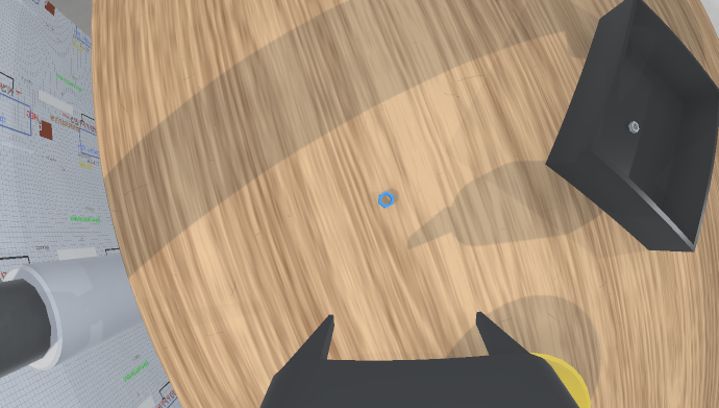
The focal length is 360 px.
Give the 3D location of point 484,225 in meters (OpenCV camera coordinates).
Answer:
(0.090, 0.016, 0.245)

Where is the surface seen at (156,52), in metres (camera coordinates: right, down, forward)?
(-0.164, -0.119, 0.236)

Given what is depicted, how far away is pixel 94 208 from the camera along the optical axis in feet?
1.971

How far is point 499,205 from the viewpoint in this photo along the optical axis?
0.811ft

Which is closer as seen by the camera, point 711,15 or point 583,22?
point 583,22

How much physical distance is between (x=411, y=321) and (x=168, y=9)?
0.314 metres

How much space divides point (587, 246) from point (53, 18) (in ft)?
3.321

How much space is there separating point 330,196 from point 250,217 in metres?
0.057

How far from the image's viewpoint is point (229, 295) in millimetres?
229

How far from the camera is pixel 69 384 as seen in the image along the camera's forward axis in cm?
36.2

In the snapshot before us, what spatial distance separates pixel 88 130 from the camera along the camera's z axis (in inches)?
24.86

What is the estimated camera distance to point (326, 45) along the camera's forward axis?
0.246 metres

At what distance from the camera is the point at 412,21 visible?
0.827 ft

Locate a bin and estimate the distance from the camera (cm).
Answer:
(661,139), 26.2 cm

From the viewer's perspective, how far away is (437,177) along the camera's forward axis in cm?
24.5

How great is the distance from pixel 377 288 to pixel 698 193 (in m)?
0.297

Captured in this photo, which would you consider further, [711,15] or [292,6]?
[711,15]

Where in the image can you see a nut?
[391, 197]

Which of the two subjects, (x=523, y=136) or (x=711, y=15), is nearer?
(x=523, y=136)
